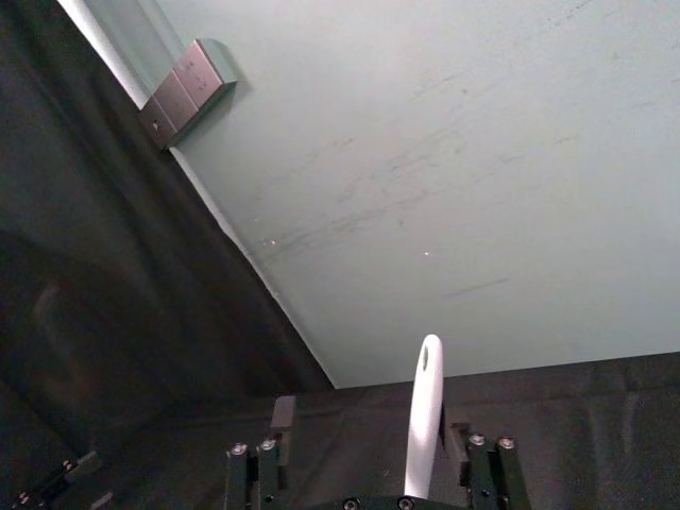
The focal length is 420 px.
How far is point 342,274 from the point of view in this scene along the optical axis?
877 mm

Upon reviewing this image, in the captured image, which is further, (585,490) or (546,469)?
(546,469)

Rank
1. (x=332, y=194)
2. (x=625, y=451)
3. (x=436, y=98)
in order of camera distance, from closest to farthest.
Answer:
(x=625, y=451) < (x=436, y=98) < (x=332, y=194)

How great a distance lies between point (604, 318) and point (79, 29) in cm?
113.8

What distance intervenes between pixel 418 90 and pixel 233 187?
0.464 m

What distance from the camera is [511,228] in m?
0.657

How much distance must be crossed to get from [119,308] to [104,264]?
9.9cm

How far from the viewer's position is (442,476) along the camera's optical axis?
1.135ft

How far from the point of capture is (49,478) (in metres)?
0.438

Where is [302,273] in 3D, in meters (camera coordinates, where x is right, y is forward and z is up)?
(-0.082, 0.935, -0.039)

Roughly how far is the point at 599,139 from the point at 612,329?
0.305 metres

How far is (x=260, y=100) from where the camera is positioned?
772 millimetres

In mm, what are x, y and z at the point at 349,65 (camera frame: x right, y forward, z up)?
(15, 661, 303)

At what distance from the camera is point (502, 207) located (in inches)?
25.54

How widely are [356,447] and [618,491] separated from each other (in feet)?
0.774

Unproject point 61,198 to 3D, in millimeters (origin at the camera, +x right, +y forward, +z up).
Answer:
(-561, 837, 117)

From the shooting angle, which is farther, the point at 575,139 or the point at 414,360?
the point at 414,360

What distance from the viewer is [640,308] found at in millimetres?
621

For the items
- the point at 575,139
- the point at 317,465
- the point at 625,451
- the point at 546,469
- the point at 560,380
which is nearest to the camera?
the point at 625,451

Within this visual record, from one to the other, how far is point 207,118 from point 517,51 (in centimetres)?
59.2

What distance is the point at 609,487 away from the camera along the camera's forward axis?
0.877 feet

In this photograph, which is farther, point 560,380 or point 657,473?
point 560,380

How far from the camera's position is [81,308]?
84.2 centimetres
